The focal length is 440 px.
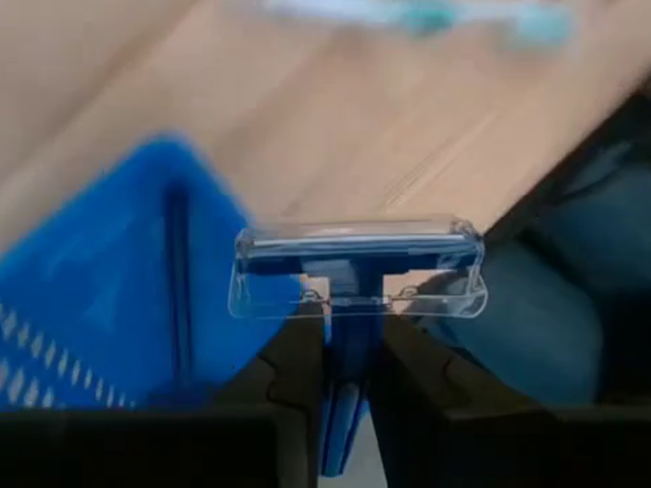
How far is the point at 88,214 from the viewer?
0.601 feet

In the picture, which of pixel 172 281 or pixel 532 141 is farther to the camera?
pixel 532 141

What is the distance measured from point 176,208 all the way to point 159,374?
89 mm

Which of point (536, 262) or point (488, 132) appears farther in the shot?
point (536, 262)

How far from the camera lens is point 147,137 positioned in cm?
18.6

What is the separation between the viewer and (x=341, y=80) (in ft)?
0.693

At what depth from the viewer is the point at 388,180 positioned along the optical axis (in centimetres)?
24.1

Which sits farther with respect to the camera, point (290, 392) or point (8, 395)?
point (8, 395)

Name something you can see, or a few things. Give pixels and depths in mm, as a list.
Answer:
- blue tray [69,326]: 192 mm
- dark blue razor [356,271]: 68 mm

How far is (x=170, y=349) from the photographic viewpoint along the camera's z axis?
0.718 feet

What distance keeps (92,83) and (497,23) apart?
19.9 centimetres

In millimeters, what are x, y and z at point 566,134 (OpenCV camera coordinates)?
(149, -68, 279)

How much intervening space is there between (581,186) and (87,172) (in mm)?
287

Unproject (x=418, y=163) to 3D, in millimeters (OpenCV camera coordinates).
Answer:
(51, -44, 245)

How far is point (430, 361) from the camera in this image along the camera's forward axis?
7.3 cm

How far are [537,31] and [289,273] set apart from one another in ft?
0.784

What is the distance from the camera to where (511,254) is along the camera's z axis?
0.970ft

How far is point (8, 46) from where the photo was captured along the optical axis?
0.157 metres
